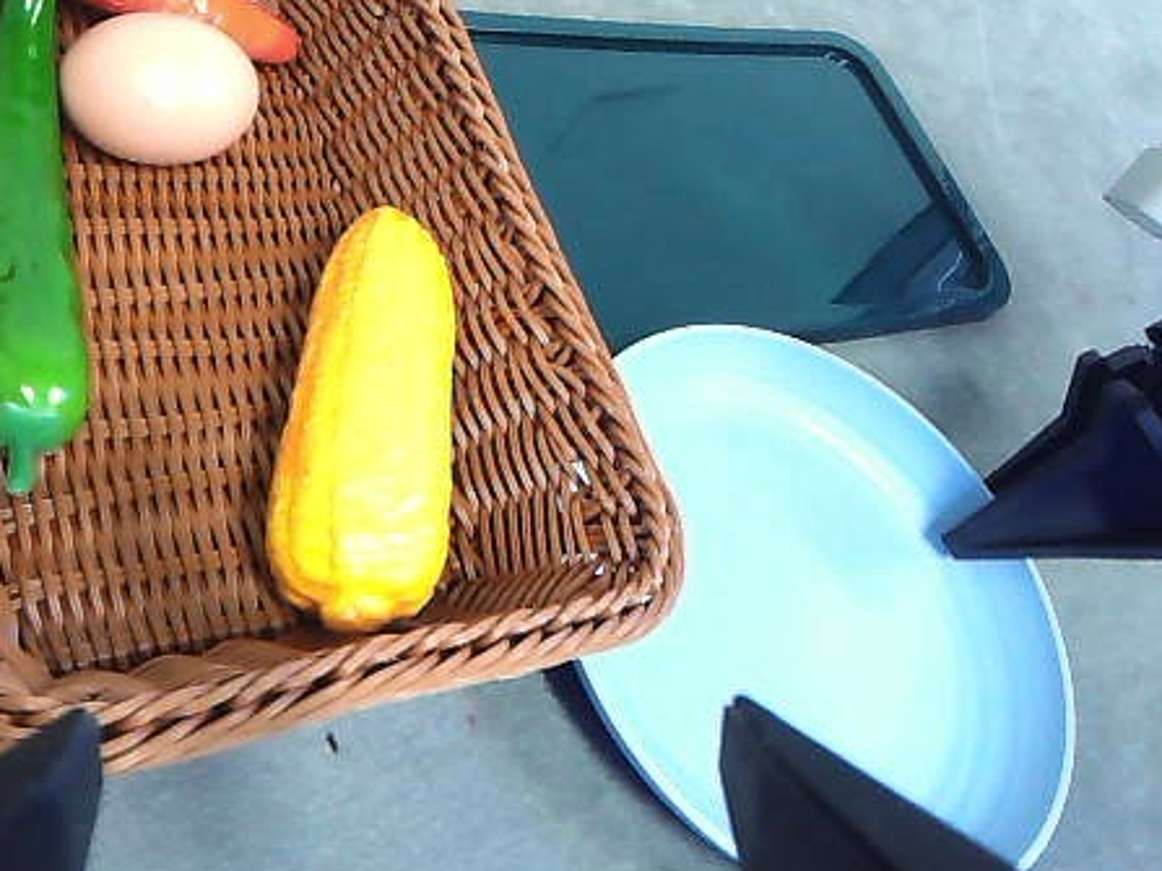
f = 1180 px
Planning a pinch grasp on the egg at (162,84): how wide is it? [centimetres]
5.9 cm.

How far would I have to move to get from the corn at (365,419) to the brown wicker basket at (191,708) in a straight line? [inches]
3.8 in.

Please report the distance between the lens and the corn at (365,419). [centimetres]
31.0 cm.

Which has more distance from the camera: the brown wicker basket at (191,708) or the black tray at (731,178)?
The black tray.

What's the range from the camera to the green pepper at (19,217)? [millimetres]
319 mm.

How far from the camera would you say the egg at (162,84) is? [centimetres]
35.0 cm.

